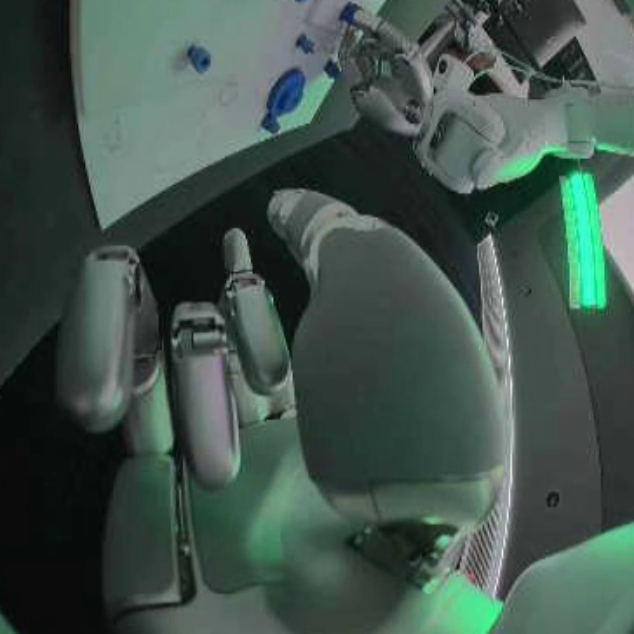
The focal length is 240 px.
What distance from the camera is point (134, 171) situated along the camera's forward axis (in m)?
0.147

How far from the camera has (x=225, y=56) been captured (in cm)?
13.2

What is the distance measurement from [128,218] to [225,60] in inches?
6.44

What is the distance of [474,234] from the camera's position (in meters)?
2.589

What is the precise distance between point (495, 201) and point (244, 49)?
134.33 inches

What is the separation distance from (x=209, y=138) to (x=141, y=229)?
0.121 m

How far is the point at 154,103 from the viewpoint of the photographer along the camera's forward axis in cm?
11.3

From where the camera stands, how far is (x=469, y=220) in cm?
254.7

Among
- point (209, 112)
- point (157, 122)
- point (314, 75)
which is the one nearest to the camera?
point (157, 122)

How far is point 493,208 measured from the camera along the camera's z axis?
243.5 cm

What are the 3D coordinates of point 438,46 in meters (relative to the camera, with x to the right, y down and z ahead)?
(0.877, -1.442, 1.060)

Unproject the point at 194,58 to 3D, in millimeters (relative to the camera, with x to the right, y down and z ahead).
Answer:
(-76, -128, 98)

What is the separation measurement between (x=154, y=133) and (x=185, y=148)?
5.1cm

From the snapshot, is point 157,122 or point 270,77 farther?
point 270,77

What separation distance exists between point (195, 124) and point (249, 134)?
11.2 cm

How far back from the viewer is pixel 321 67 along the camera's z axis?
0.856 feet

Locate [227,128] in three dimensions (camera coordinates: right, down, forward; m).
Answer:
(-0.099, -0.167, 0.215)

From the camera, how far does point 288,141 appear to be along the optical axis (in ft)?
1.346

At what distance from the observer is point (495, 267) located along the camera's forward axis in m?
2.178

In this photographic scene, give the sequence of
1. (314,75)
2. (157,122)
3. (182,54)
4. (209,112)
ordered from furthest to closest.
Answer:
(314,75), (209,112), (157,122), (182,54)

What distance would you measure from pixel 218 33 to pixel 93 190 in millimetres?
136

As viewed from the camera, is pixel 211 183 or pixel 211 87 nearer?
pixel 211 87

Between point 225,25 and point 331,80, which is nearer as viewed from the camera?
point 225,25
